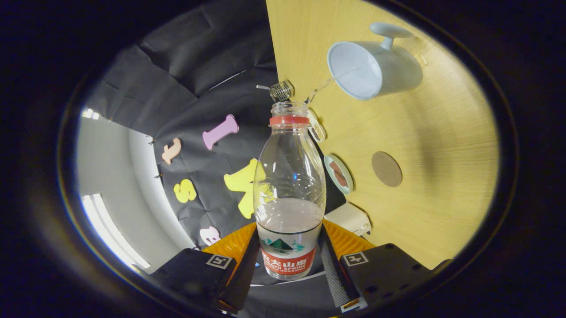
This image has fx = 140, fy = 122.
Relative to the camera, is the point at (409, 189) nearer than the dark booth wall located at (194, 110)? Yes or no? yes
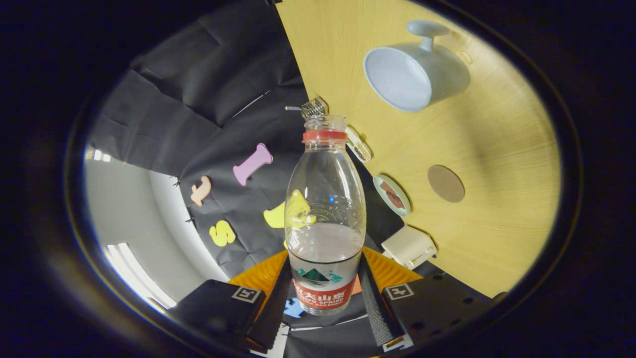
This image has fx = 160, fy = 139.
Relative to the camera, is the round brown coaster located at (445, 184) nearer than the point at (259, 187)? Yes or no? yes
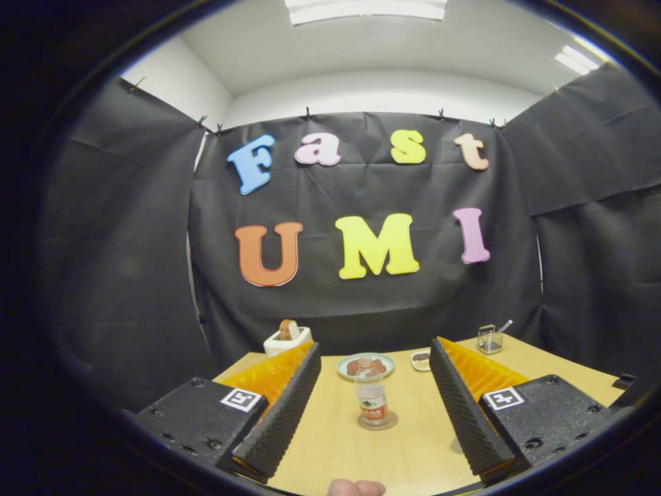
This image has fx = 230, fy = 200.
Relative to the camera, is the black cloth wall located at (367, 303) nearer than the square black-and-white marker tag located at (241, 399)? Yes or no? no
